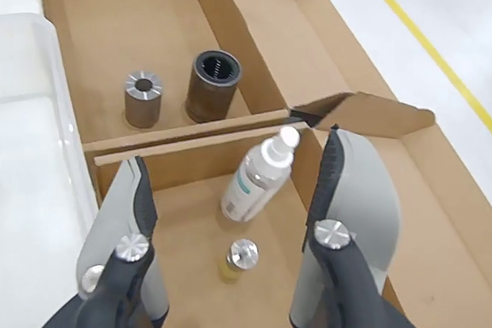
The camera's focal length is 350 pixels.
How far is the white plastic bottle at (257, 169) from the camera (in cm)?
29.9
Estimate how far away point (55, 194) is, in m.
0.33
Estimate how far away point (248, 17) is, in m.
0.43
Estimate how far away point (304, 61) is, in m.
0.47
